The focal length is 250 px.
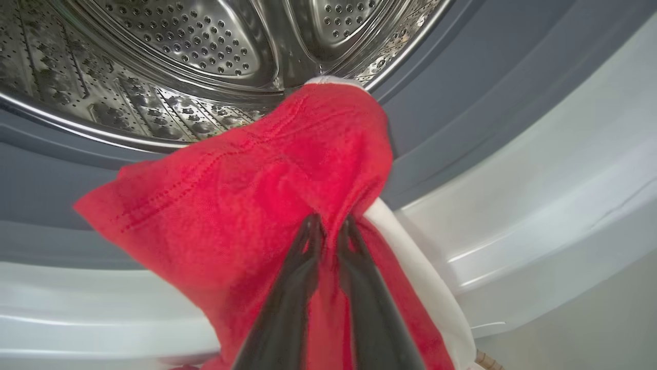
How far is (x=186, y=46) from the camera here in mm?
355

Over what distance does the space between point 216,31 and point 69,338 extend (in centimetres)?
37.8

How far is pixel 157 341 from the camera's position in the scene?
0.154 meters

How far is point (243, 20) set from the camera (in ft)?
1.168

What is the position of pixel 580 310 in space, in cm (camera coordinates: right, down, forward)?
(37.9, 20.0, 35.6)

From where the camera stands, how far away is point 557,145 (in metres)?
0.091

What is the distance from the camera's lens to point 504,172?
0.100 metres

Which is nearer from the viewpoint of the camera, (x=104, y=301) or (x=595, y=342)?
(x=104, y=301)

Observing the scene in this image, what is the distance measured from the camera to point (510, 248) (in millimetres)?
131

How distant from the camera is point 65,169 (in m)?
0.126

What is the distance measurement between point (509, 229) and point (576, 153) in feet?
0.166

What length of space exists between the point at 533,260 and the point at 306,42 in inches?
15.27

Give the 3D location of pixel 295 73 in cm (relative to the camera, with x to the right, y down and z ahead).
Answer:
(-5.6, -17.3, 41.3)

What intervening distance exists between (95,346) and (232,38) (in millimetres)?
382

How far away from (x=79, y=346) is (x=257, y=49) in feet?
1.275

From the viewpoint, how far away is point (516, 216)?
12.1 centimetres

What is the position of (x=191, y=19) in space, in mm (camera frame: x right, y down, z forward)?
(-191, -220, 338)

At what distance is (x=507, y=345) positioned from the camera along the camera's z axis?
0.336 metres

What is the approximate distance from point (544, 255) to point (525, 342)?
325 millimetres

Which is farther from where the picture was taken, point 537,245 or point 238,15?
point 238,15

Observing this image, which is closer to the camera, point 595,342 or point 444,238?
point 444,238
